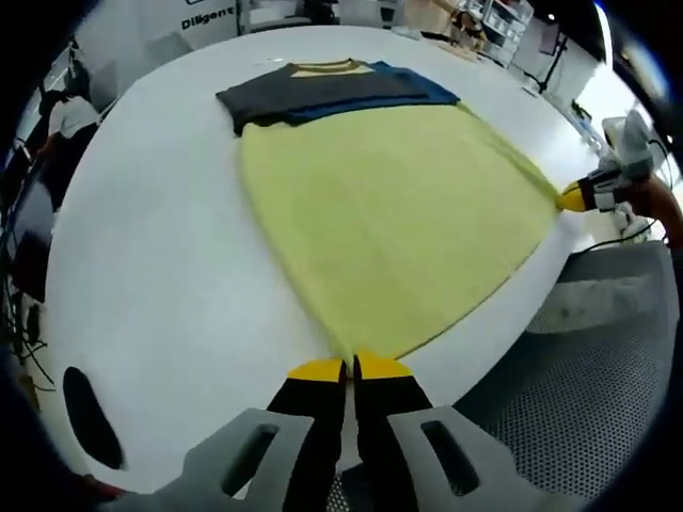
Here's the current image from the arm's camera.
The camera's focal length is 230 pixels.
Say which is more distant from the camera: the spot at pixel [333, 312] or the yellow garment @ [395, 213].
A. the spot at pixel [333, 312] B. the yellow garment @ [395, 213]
B. the yellow garment @ [395, 213]
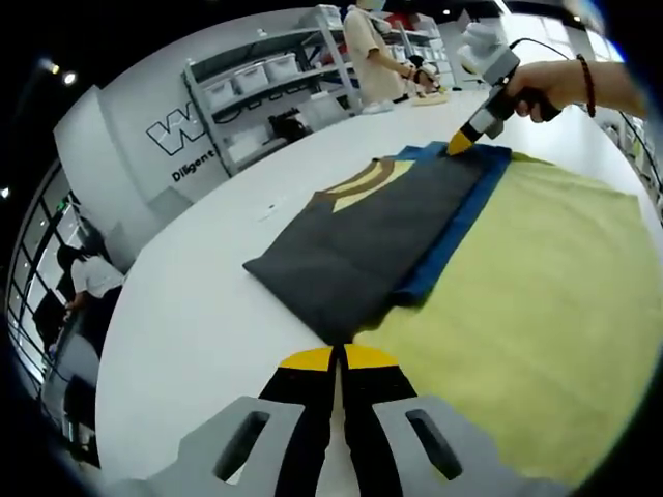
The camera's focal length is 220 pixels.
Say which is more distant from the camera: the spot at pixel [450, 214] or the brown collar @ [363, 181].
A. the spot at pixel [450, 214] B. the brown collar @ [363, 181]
B. the brown collar @ [363, 181]
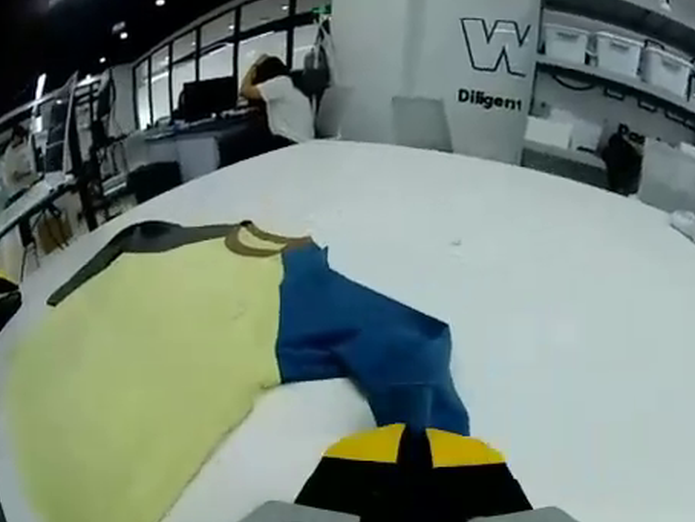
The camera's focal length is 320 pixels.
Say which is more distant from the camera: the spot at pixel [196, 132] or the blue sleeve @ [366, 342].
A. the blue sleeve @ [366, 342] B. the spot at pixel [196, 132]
B. the spot at pixel [196, 132]
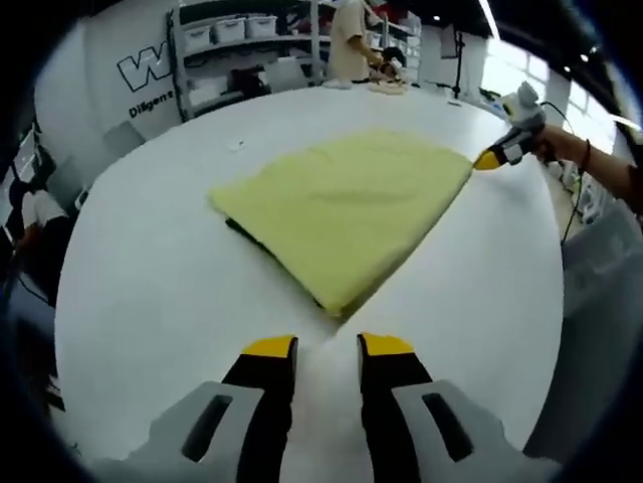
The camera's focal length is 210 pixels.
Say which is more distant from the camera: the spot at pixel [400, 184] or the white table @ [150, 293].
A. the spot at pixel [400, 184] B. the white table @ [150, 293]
A. the spot at pixel [400, 184]
